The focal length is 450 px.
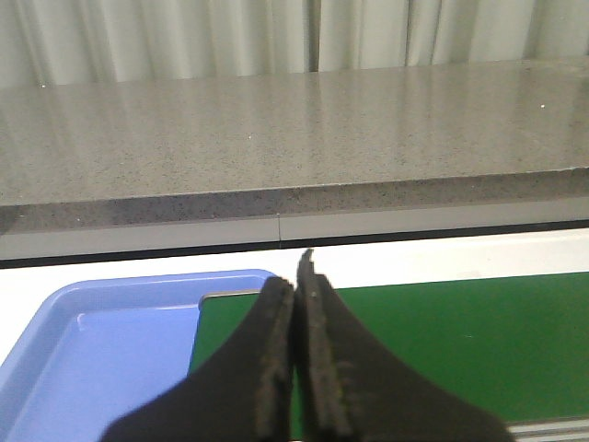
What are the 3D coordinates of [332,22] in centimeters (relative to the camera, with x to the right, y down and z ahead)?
(9.0, -42.8, 109.0)

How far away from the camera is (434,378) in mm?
340

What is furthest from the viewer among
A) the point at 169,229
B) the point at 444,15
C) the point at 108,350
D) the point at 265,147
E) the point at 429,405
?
the point at 444,15

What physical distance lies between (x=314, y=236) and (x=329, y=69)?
657mm

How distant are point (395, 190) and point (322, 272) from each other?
14.0cm

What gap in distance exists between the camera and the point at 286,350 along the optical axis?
0.087 metres

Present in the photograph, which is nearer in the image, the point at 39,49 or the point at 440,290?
the point at 440,290

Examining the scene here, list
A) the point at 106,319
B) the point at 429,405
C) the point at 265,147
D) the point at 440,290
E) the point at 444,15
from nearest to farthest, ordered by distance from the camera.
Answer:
the point at 429,405 < the point at 440,290 < the point at 106,319 < the point at 265,147 < the point at 444,15

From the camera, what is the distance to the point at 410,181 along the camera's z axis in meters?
0.572

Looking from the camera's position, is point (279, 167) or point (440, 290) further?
point (279, 167)

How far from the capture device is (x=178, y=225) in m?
0.595

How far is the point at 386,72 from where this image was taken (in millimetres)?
1096

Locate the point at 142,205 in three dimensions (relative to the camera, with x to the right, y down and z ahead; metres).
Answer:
(-0.194, 0.007, 0.574)

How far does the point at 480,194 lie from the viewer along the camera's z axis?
0.583 metres

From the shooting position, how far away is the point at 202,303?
16.76 inches

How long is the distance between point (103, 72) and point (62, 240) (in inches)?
27.07

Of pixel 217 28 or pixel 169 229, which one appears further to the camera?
pixel 217 28

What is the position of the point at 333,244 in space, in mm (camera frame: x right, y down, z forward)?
(53, 61, 627)

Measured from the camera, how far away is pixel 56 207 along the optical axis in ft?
1.867

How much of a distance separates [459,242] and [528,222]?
10.0 cm

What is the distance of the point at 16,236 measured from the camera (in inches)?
23.22

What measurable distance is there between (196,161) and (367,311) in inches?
14.36

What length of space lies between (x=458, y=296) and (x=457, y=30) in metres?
0.907
